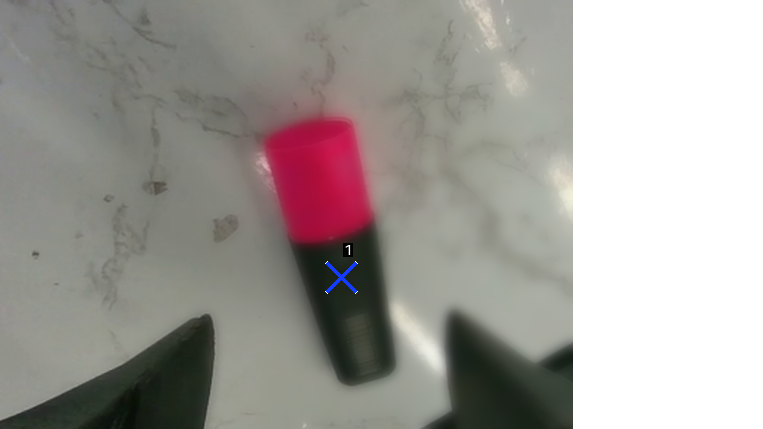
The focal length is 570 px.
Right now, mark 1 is 33 millimeters from the gripper tips.
